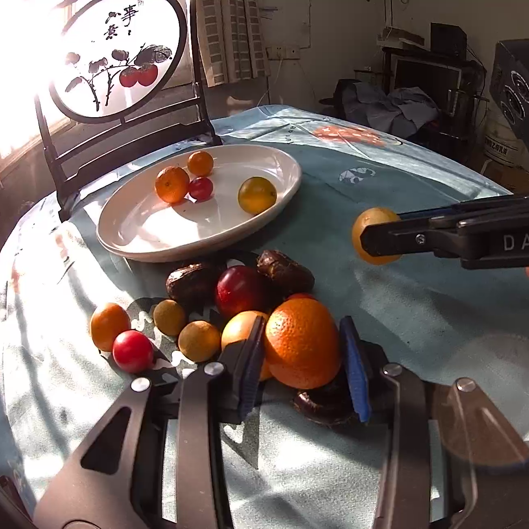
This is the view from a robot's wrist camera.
**Question:** Depth estimate for the large orange located at 303,357, please.
**Answer:** About 0.097 m

**Question:** Please give distance of the small orange fruit located at 172,182 from the yellow fruit located at 170,318.
**Answer:** About 0.179 m

**Question:** What would you say the width of the large orange located at 303,357 is?
**Answer:** About 0.032 m

